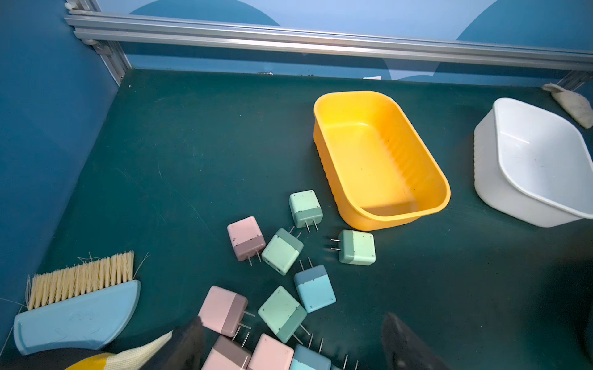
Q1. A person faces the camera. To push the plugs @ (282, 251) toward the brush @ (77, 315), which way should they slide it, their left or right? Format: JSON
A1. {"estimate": "right"}

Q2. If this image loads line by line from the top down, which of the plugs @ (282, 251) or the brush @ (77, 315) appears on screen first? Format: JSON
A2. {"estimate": "the plugs"}

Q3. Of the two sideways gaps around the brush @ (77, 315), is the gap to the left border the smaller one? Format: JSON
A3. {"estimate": "yes"}

